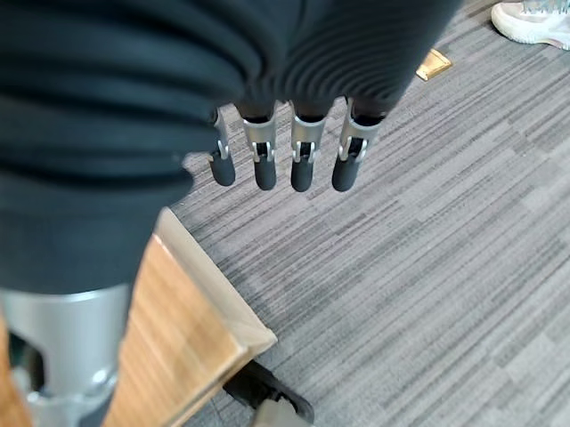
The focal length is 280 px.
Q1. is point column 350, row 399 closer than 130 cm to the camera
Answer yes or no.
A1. Yes

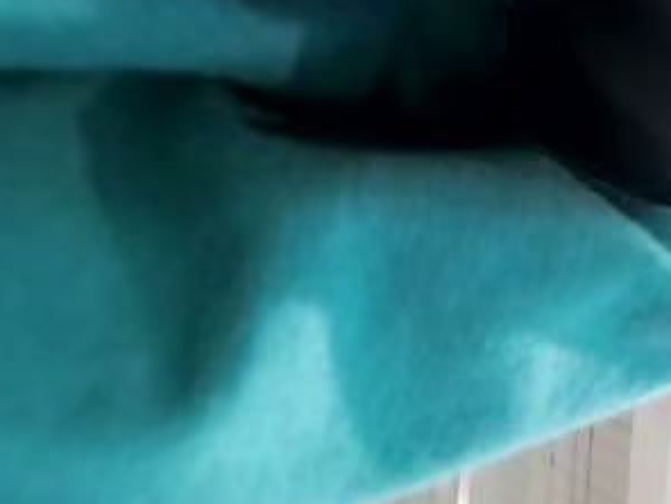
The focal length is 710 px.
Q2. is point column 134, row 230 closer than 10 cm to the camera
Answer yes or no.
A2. Yes

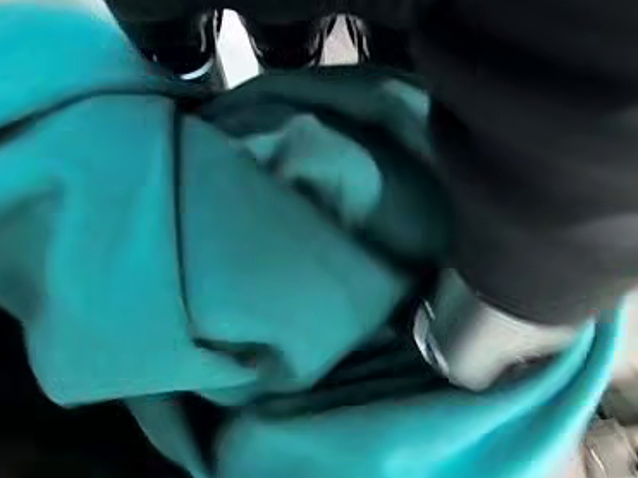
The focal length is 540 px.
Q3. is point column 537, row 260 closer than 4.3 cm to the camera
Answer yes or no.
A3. No

